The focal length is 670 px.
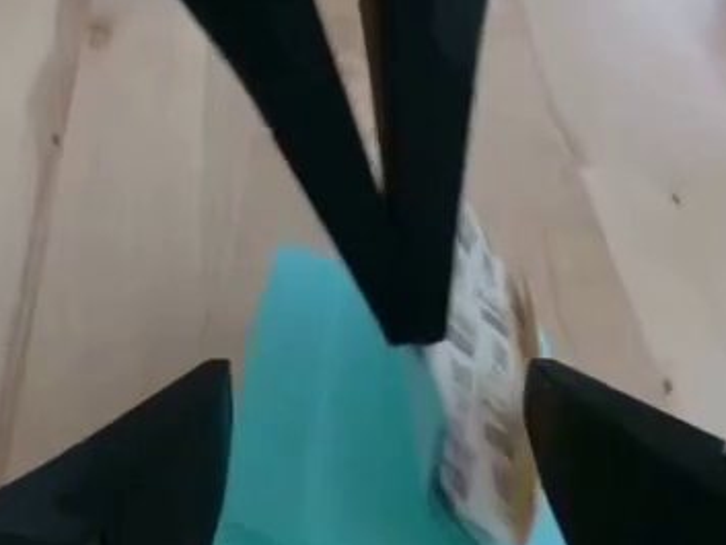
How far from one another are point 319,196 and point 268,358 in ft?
0.322

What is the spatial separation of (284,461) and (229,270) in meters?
0.064

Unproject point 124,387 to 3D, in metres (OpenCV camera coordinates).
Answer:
(-0.063, 0.031, 0.172)

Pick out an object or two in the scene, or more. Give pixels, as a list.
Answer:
- small printed pack (486,402)

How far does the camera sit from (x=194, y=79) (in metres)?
0.243

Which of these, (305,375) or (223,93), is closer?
(305,375)

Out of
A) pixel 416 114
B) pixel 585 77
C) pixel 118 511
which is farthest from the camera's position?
pixel 585 77

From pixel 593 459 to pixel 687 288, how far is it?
172 mm

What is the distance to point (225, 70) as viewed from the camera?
250 millimetres

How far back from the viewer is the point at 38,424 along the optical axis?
16.1cm

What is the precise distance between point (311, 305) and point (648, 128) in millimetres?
178

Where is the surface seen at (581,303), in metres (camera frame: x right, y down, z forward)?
(0.071, 0.010, 0.223)

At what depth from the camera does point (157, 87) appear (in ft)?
0.778

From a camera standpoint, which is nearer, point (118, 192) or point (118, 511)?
point (118, 511)

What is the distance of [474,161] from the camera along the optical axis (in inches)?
9.87

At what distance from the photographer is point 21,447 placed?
157 mm

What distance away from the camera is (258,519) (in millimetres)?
153

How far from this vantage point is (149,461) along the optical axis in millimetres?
68
